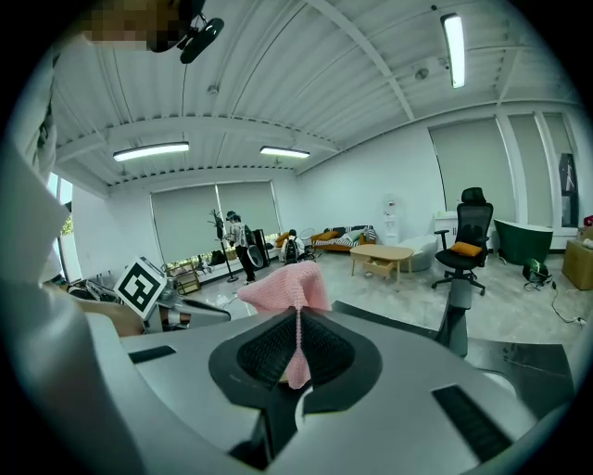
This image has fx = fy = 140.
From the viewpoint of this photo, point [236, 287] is 269.6 cm away.
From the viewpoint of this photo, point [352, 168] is 323.4 cm away.
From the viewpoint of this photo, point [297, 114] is 191.7 cm away.
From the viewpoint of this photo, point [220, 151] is 248.0 cm away.
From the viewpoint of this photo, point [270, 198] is 423.8 cm away.
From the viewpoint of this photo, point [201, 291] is 264.2 cm away.
